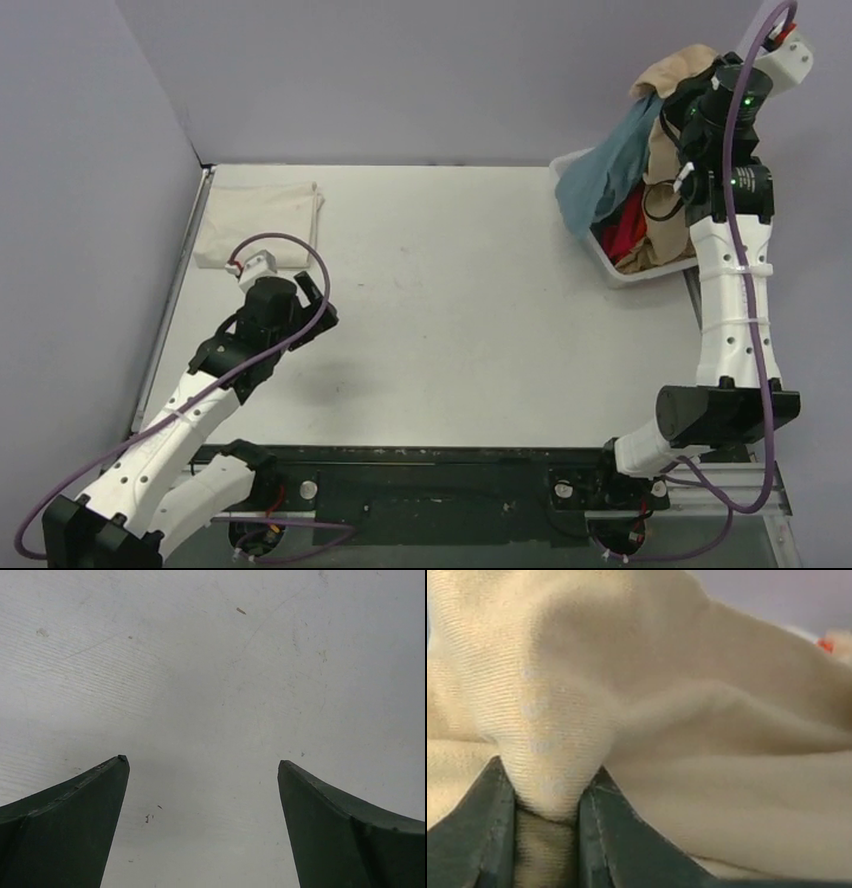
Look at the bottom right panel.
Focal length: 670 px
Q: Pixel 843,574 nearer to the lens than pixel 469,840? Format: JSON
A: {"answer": false}
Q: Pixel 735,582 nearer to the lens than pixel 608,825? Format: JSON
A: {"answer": false}
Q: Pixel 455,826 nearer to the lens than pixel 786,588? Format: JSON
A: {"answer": true}
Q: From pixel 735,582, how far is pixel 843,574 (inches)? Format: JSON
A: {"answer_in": 4.0}
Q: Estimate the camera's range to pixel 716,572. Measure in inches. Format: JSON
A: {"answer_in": 21.2}
